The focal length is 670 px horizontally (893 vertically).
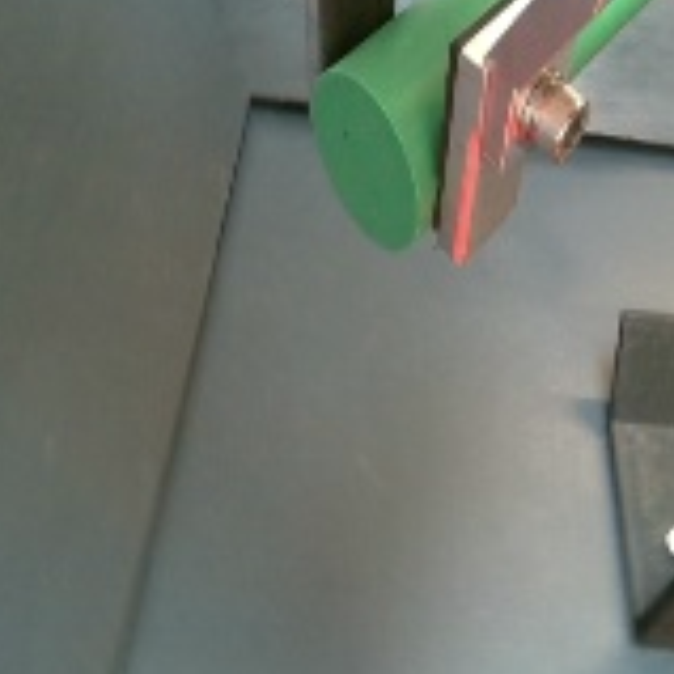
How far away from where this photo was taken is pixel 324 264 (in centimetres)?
36.0

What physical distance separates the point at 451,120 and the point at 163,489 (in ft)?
0.72

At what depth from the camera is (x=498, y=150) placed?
0.12 m

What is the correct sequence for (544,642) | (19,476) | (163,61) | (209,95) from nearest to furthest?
(19,476)
(544,642)
(163,61)
(209,95)

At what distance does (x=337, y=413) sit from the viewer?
322 millimetres

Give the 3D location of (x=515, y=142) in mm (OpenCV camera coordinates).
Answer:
(33, -27, 122)

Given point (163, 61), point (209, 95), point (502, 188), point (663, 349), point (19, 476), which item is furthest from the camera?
point (209, 95)

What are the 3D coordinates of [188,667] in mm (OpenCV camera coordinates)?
(-59, 99, 272)

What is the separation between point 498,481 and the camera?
1.009ft

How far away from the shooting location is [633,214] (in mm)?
380

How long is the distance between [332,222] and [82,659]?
204 mm

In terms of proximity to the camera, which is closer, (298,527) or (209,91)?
(298,527)

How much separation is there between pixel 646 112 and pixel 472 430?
19.6 cm

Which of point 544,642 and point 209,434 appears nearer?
point 544,642

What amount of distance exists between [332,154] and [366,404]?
0.18 metres

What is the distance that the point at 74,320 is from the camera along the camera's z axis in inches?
11.05

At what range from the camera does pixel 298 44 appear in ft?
1.31

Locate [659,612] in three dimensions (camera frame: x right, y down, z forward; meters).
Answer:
(0.125, 0.080, 0.255)

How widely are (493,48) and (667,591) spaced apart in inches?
7.91

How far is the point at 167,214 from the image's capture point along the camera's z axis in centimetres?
33.4

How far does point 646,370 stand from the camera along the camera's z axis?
1.009ft

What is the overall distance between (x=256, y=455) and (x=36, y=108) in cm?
15.0

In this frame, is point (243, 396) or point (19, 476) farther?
point (243, 396)
